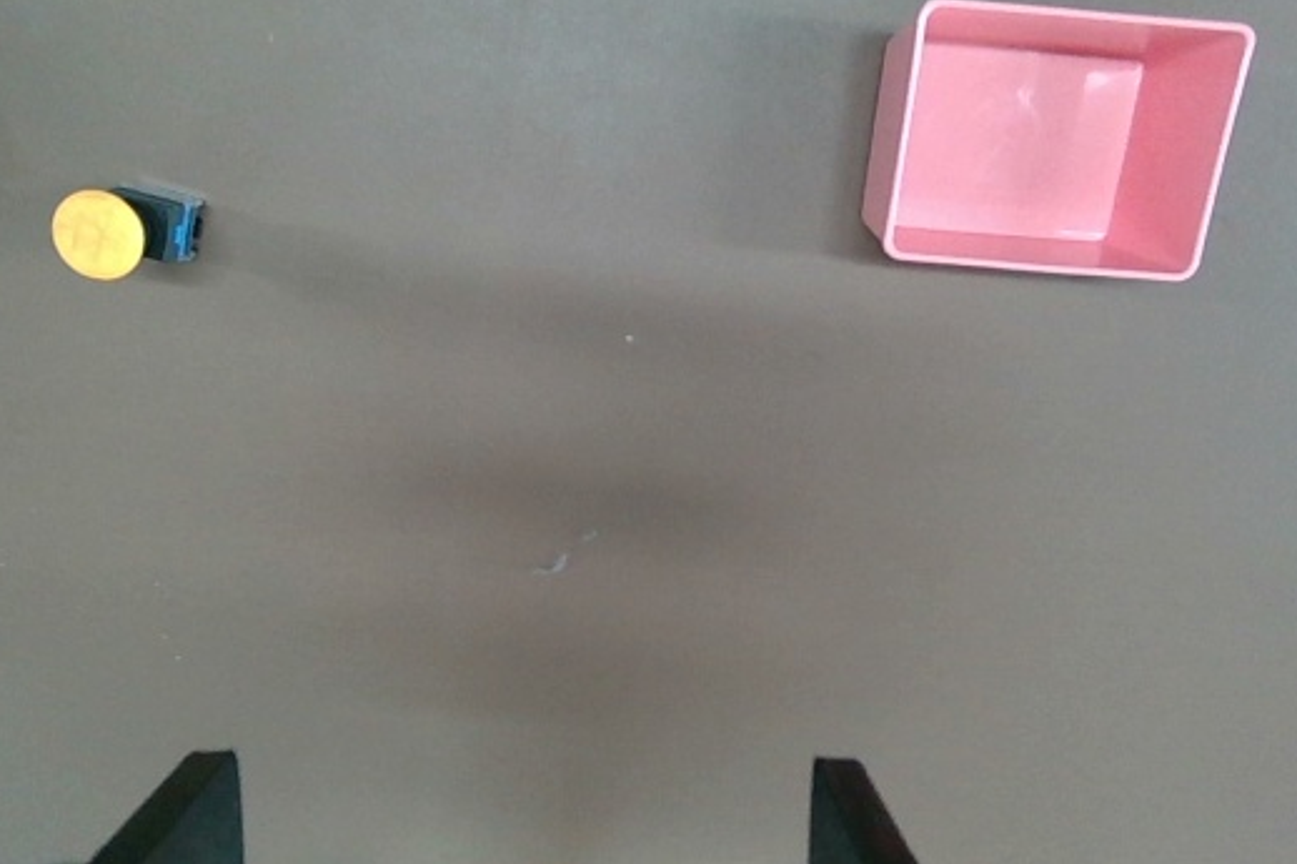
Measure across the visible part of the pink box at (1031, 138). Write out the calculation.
Physical span ~ 15.2 cm
Edges: (874, 125), (1224, 155)
Span in pixels = sqrt((1224 - 874)**2 + (155 - 125)**2) = 351 px
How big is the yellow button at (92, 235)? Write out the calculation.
Physical span ~ 4.0 cm
Edges: (53, 235), (143, 235)
Span in pixels = 143 - 53 = 90 px
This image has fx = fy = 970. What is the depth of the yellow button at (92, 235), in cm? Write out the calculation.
Depth = focal length * physical span / span in pixels = 970 * 4.0 / 90 = 43.1 cm
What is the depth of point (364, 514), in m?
0.54
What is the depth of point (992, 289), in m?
0.51
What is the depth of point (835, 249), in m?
0.50
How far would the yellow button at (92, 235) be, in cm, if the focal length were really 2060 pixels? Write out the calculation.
Depth = focal length * physical span / span in pixels = 2060 * 4.0 / 90 = 91.6 cm
